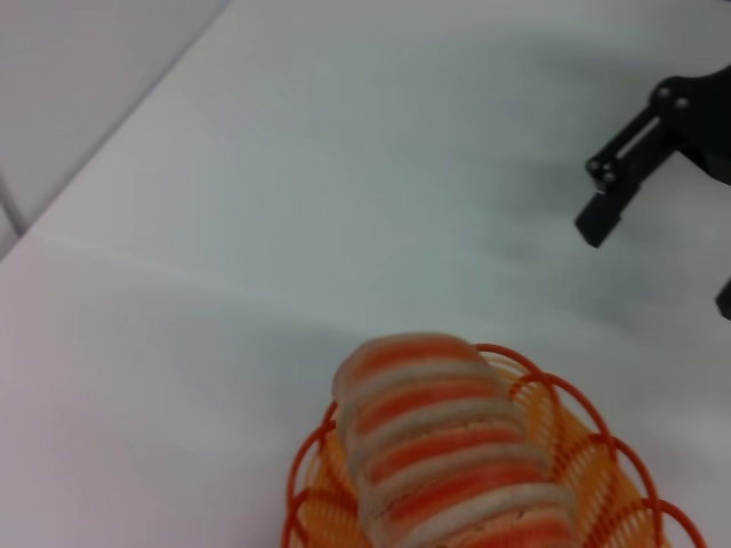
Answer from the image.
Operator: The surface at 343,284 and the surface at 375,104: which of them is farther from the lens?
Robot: the surface at 375,104
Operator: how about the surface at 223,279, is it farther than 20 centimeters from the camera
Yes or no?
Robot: yes
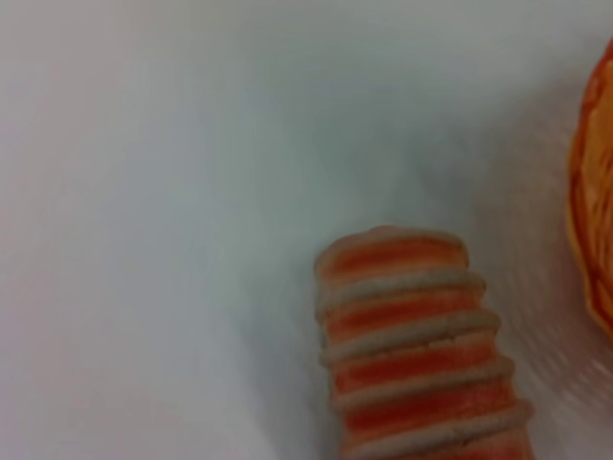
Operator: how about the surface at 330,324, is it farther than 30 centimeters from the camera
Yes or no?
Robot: no
